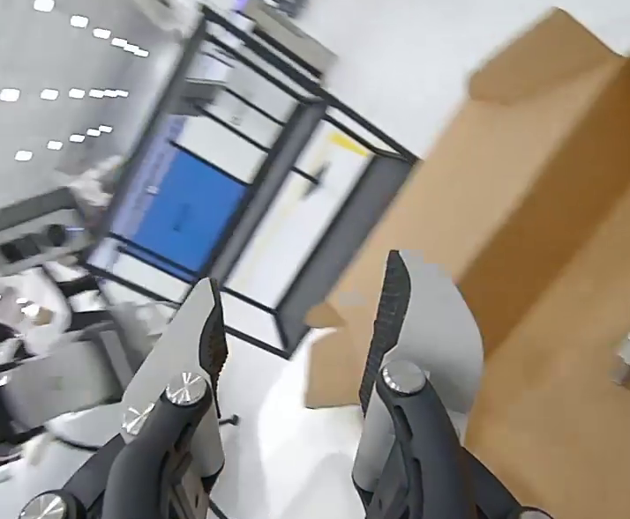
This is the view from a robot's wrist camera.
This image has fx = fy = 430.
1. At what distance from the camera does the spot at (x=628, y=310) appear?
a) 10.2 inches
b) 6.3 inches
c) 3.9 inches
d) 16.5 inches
a)
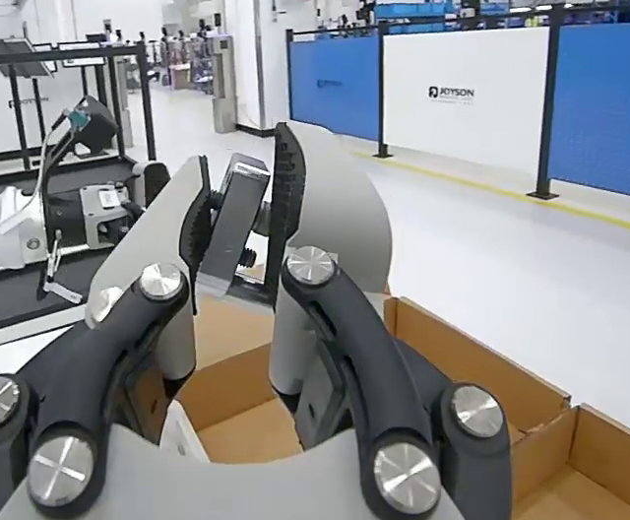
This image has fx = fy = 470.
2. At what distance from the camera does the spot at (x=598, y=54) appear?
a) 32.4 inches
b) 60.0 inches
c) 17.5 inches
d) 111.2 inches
d)
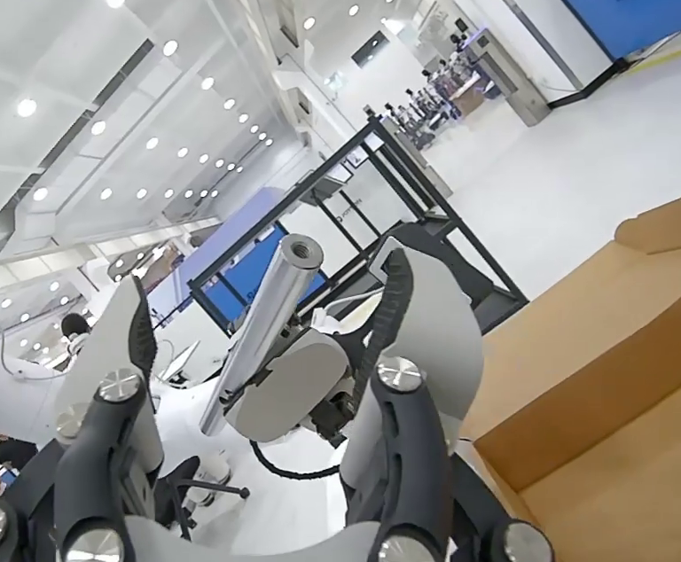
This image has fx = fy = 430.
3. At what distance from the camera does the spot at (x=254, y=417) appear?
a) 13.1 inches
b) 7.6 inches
b)
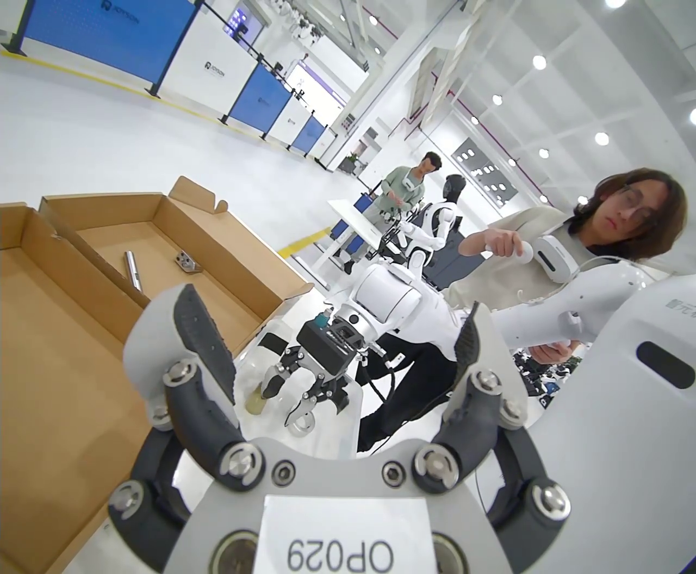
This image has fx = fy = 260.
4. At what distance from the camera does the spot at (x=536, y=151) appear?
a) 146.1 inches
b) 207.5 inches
b)
